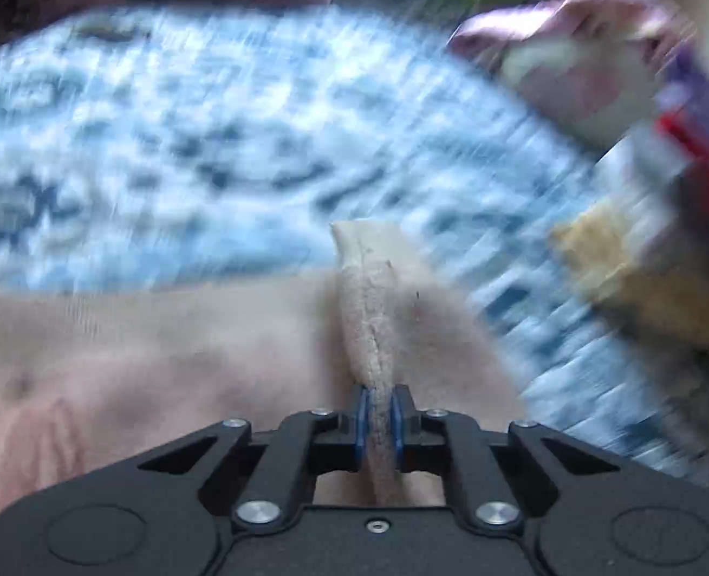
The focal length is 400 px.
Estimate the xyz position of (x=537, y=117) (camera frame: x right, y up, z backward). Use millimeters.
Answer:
(380, 365, -736)

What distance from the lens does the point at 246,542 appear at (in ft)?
0.17

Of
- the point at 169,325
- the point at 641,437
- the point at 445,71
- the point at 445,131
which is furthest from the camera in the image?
the point at 445,71

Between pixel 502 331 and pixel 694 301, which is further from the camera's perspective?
pixel 694 301

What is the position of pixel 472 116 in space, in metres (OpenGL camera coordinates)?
(0.180, 0.269, -0.572)

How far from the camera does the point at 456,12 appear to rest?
1.25 meters

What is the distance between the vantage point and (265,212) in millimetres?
280

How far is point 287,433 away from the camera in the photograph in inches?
3.46

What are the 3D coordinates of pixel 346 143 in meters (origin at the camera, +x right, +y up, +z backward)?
(-0.009, 0.142, -0.380)

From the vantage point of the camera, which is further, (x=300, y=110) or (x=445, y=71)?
(x=445, y=71)

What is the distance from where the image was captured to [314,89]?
1.511 feet

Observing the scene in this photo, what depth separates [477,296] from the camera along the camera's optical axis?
0.28m

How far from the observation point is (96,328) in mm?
175

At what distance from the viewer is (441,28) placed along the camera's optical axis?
1.15 meters

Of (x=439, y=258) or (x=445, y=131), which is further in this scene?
(x=445, y=131)

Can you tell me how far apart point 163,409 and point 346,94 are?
448mm

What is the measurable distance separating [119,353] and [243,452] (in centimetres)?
12.2

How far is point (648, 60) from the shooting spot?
18.74 inches

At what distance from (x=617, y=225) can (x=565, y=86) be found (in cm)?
53.9

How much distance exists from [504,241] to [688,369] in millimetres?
264

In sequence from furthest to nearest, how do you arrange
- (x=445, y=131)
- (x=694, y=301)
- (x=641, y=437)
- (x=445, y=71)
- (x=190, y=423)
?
(x=445, y=71) → (x=445, y=131) → (x=694, y=301) → (x=641, y=437) → (x=190, y=423)

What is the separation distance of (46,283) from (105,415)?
0.10m

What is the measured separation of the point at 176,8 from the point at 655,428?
1.01m
